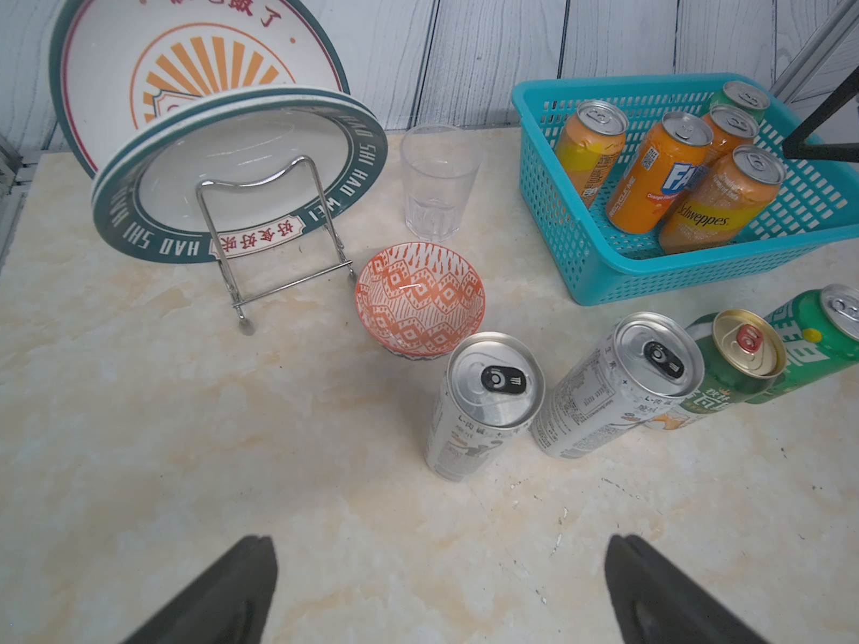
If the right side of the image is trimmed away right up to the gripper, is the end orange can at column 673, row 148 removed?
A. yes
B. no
A. yes
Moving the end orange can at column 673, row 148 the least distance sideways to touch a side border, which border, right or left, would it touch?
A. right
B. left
A. right
